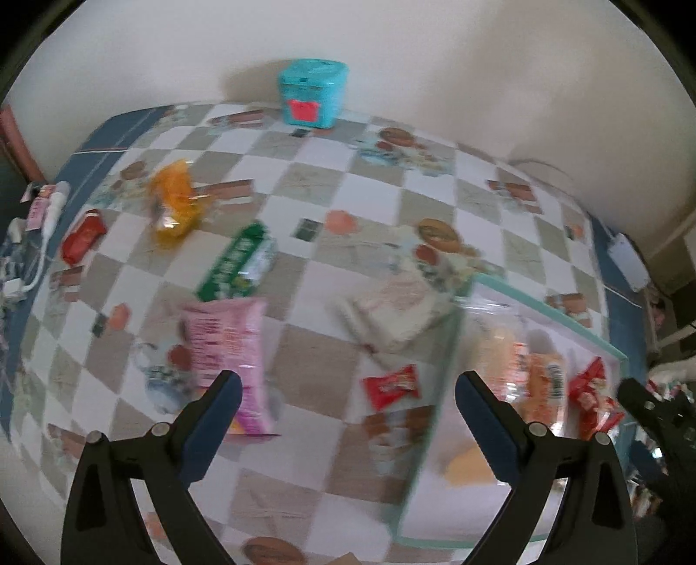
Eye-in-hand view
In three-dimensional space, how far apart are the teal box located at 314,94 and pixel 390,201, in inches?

6.8 inches

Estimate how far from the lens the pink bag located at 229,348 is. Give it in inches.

6.0 inches

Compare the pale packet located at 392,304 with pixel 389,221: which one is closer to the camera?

The pale packet located at 392,304

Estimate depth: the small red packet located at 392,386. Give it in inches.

7.6 inches

